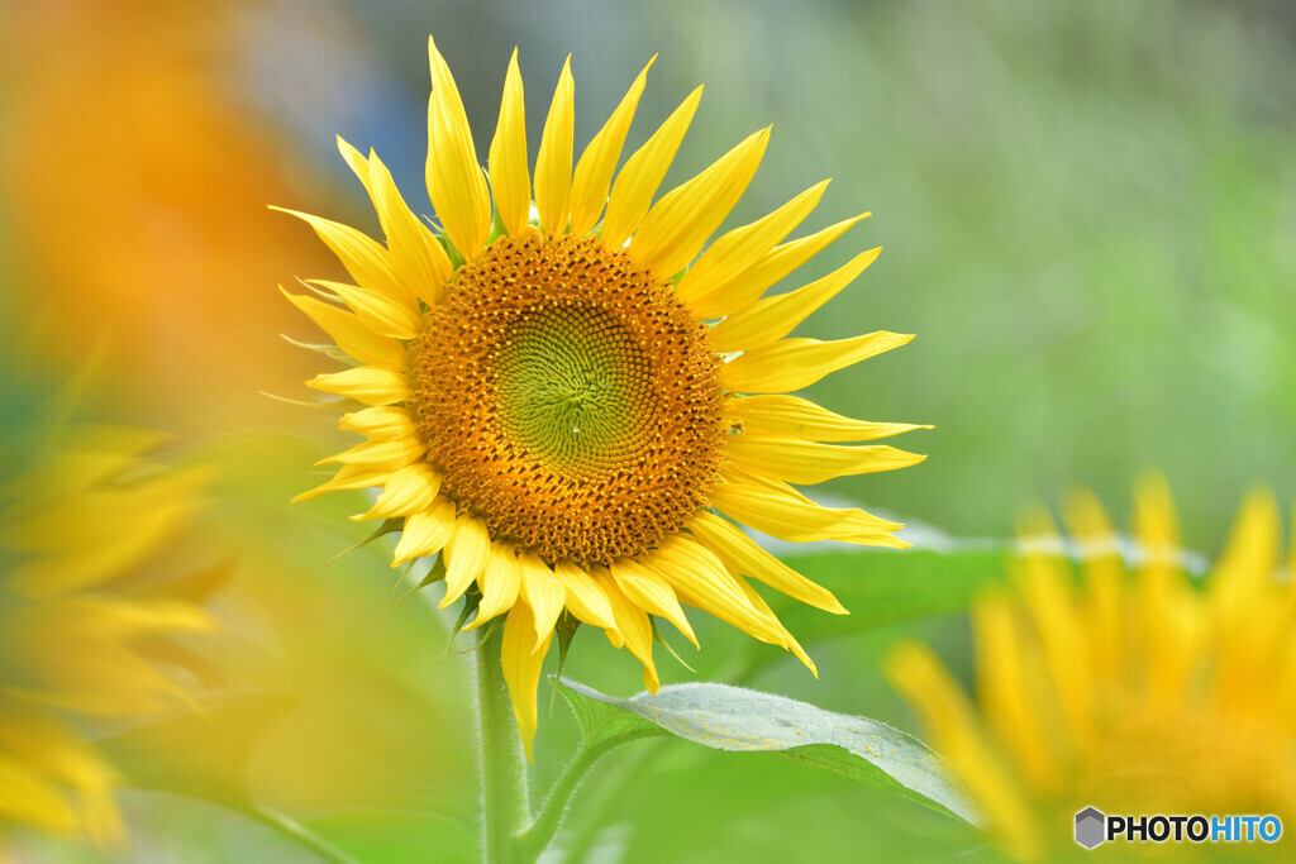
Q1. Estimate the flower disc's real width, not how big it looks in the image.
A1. 10.4 cm.

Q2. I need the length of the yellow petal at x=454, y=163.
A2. 6.8 cm.

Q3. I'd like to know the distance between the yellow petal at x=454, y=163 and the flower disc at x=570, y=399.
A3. 8.7 cm.

